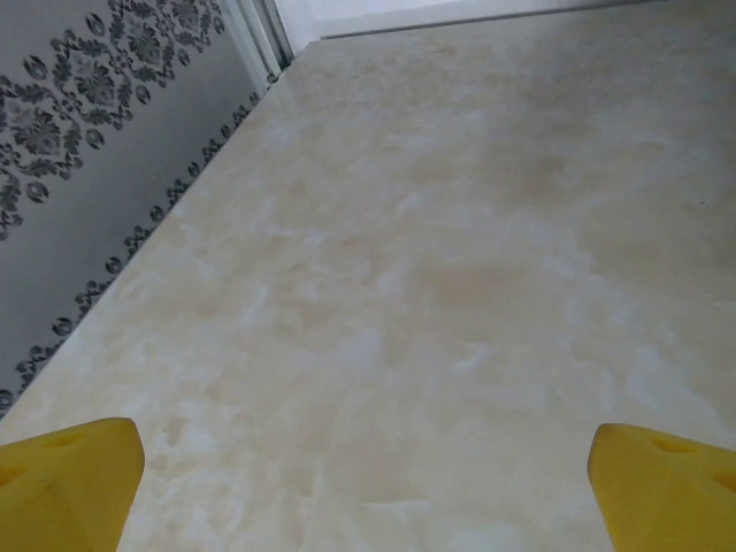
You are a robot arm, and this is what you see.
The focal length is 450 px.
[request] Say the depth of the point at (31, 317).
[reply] 309 mm
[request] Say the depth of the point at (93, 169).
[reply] 337 mm
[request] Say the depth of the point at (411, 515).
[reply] 155 mm
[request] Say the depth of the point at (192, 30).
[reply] 403 mm
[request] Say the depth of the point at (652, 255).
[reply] 192 mm
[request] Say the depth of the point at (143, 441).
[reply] 204 mm
